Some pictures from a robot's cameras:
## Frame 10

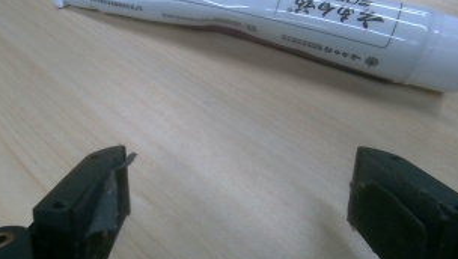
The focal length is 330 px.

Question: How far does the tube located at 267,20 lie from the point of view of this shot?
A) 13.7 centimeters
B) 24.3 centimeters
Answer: A

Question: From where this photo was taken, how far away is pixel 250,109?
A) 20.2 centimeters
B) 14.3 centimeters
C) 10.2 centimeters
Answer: B

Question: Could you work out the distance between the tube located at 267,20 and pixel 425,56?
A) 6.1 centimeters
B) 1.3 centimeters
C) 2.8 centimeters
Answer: A

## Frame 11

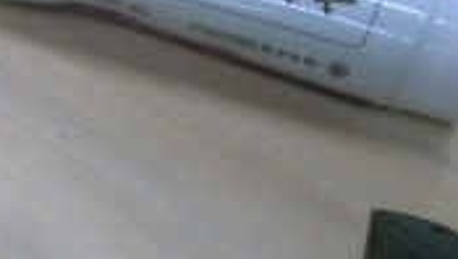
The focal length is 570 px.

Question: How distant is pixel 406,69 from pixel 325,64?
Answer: 1.7 centimeters.

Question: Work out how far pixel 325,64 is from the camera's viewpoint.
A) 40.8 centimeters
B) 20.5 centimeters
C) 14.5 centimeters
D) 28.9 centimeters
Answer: C

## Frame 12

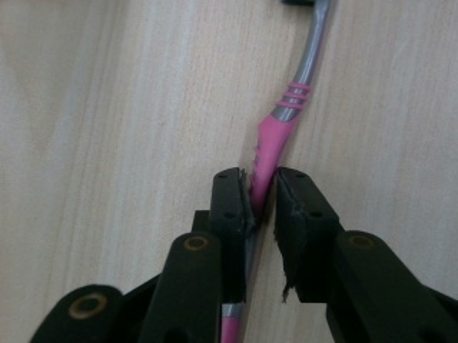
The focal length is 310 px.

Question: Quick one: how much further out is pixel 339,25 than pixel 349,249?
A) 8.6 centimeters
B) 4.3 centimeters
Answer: B

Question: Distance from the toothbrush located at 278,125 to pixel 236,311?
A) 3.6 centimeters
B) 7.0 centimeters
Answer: B

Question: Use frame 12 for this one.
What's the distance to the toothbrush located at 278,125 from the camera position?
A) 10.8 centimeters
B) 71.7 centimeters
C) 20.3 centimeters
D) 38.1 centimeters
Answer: A

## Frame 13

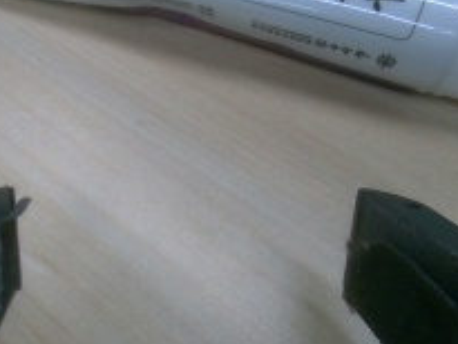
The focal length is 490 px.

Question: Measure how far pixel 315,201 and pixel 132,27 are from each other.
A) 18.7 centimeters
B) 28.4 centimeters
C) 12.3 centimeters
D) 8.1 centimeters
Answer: D

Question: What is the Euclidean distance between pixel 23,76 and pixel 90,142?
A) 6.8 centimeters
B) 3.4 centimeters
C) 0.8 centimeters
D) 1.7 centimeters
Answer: B

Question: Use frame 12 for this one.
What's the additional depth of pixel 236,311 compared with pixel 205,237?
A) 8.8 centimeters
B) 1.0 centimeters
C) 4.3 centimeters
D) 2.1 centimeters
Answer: C

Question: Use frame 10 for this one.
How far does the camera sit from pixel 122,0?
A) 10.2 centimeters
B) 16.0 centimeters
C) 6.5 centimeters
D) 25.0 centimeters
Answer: B

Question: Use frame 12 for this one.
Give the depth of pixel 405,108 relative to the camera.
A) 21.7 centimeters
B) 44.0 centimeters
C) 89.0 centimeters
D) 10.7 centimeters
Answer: D

